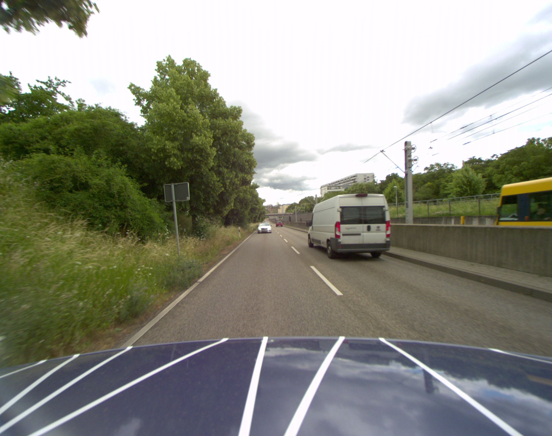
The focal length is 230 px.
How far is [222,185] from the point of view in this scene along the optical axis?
13610 millimetres

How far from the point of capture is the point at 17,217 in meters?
4.88

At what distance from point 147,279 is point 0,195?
5946 millimetres

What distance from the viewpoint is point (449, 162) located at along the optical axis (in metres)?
60.5

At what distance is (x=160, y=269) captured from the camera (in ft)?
19.6

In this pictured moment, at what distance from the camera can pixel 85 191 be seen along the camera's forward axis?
8.23 m

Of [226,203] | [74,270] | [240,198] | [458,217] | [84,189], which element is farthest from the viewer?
[240,198]

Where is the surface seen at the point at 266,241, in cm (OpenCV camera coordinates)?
(-80, 194, 1806)

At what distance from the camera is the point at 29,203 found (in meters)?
6.68

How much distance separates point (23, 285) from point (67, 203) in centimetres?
564

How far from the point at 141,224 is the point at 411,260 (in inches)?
377

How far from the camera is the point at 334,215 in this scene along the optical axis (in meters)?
8.41

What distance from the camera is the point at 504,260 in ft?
19.2

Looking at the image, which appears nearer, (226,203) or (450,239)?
(450,239)

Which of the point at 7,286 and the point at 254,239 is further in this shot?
the point at 254,239

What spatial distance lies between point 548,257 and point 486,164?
208ft

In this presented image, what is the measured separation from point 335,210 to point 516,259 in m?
4.72

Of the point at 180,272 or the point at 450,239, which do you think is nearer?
the point at 180,272

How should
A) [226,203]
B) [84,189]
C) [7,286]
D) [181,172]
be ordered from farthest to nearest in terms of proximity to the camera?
[226,203], [181,172], [84,189], [7,286]

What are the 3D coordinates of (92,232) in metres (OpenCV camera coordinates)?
(-6.47, 0.51, 7.62)

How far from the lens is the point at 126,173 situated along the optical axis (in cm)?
1019

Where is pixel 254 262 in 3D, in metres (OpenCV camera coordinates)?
(-0.94, 1.87, 9.50)

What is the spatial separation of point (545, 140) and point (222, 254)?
56.5 m
